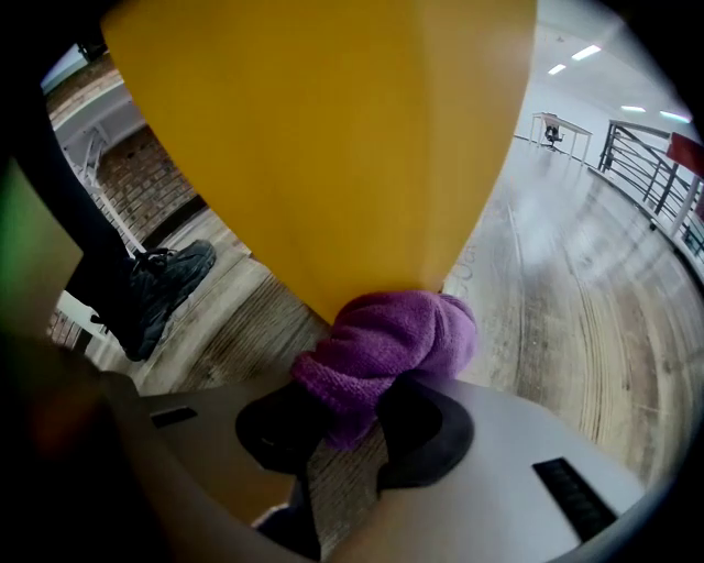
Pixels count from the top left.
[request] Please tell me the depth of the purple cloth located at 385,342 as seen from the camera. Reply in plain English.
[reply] About 7.7cm.
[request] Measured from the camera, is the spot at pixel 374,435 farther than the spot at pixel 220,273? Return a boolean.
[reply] false
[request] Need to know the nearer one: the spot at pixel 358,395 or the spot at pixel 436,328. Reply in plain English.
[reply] The spot at pixel 358,395, I think.
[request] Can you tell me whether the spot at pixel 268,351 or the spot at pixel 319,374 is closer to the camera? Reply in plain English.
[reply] The spot at pixel 319,374.
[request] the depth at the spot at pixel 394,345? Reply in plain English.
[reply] It's about 7.7cm away.
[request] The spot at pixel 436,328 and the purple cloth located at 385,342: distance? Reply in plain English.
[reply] ~3.1cm
